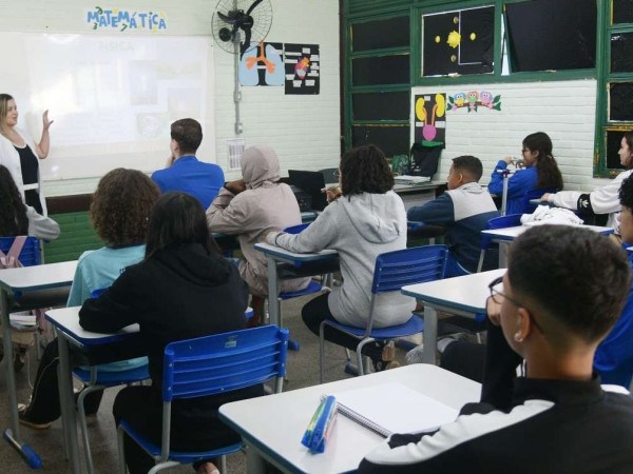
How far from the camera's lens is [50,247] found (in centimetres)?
622

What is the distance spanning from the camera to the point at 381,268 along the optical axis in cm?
337

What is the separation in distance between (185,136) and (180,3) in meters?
2.41

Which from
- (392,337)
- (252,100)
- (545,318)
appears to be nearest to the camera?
(545,318)

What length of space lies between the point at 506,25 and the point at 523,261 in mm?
5281

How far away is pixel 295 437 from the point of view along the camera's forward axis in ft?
5.30

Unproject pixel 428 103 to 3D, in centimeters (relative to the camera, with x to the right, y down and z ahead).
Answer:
(102, -121, 687)

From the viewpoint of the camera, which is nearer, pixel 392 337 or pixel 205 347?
pixel 205 347

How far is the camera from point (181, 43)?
6654 mm

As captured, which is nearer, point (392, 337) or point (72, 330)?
point (72, 330)

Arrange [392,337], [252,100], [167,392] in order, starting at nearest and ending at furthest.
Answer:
[167,392]
[392,337]
[252,100]

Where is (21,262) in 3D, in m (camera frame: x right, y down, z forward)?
(-1.53, 0.13, 3.94)

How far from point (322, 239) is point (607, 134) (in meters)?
2.91

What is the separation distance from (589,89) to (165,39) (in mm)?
3521

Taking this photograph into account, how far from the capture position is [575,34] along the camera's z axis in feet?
18.4

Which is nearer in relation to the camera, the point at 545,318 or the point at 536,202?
the point at 545,318

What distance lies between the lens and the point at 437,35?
671 centimetres

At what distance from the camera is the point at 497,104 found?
6.25 meters

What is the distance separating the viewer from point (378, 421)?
66.2 inches

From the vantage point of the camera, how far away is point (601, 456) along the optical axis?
1.18 metres

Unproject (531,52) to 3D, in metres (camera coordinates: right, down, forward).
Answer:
(1.69, -1.45, 5.93)

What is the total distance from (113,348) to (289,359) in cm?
199

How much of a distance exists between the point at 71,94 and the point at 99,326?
418 centimetres
